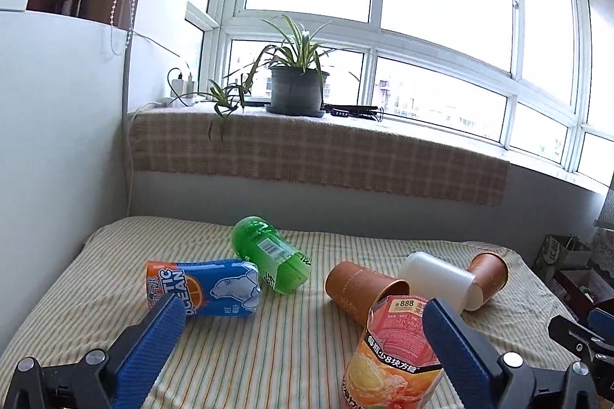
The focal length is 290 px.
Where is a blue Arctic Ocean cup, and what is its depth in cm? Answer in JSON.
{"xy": [203, 289], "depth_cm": 27.1}
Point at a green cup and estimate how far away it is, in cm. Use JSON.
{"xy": [270, 258], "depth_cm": 34.1}
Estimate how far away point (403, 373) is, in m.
0.166
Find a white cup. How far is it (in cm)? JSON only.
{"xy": [434, 279], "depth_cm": 31.1}
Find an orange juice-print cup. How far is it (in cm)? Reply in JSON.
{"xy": [389, 372], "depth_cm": 17.0}
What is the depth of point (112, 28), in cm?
38.4
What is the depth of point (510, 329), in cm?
30.0
